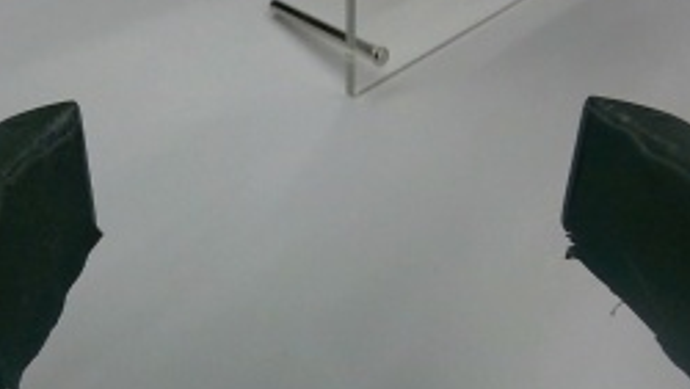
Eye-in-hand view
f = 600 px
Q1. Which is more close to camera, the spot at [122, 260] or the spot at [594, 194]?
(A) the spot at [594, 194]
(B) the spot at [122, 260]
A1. A

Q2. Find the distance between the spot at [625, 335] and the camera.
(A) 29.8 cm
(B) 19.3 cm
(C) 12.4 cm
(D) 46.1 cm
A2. B

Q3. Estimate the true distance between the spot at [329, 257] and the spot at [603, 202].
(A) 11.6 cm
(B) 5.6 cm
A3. A

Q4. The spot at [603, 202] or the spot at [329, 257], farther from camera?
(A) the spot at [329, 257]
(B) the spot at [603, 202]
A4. A

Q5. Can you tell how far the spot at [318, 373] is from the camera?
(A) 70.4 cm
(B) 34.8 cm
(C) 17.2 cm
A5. C

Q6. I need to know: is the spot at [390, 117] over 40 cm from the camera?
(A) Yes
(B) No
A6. B

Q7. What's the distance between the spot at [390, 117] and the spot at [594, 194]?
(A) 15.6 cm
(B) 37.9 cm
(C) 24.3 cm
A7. A

